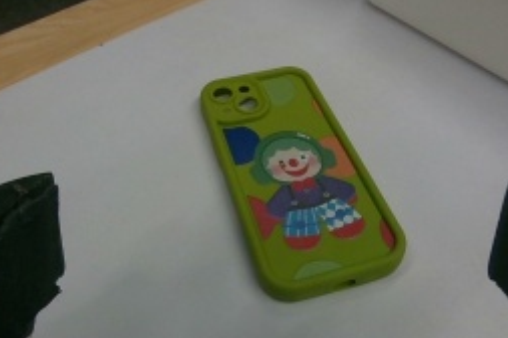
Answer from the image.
**What is the depth value of the green phone case at pixel 322,230?**
21.9 cm

**How wide is the green phone case at pixel 322,230 where the fingers would close on it?**
7.4 cm

